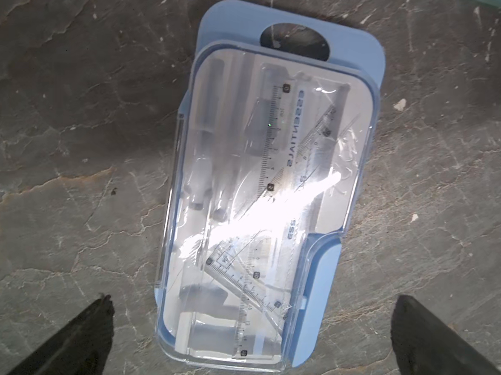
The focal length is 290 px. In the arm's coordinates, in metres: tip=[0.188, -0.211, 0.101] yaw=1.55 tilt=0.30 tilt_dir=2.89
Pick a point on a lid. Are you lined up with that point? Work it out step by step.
Lid: pixel (277, 115)
Going straight down, the gripper lands at: (243, 225)
Error right in the image: about 0.019 m
Error up in the image: about 0.061 m
Image right, in the arm's axes = (cos(yaw), sin(yaw)) = (cos(1.55), sin(1.55)) = (0.021, 1.000)
Image up, in the arm's axes = (-sin(yaw), cos(yaw)) = (-1.000, 0.021)
Move = error right * image right + error up * image up = 0.019 * (0.021, 1.000) + 0.061 * (-1.000, 0.021) = (-0.061, 0.020) m
New position = tip + move = (0.188, -0.211) + (-0.061, 0.020) = (0.127, -0.191) m
Length of the move = sqrt((-0.061)^2 + 0.020^2) = 0.064 m
Lined up (within 0.02 m)? 0.064 >= 0.02, so no
